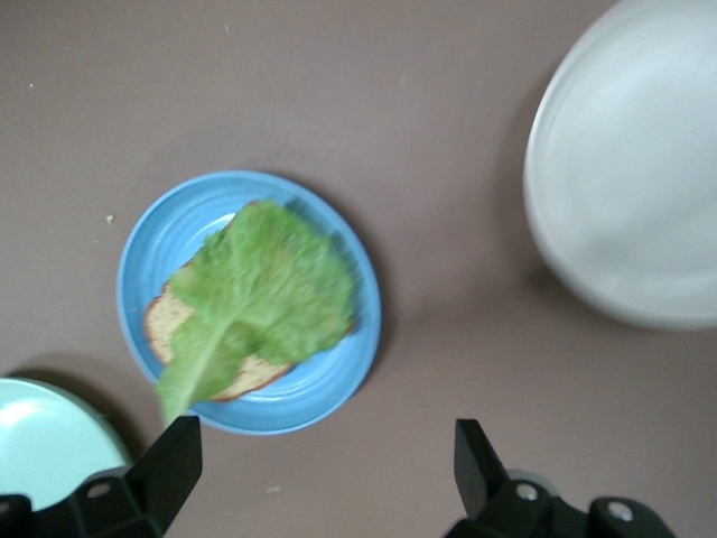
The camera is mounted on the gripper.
Input: Would you say the blue plate at pixel <197, 207> is left or right of the gripper?
Output: left
Input: How far ahead, along the approach direction, is the blue plate at pixel <197, 207> from the gripper fingers, in cm?
Output: 15.7 centimeters
Input: For the tool to point directly at the blue plate at pixel <197, 207>, does it move up or down in the camera picture?
Output: up
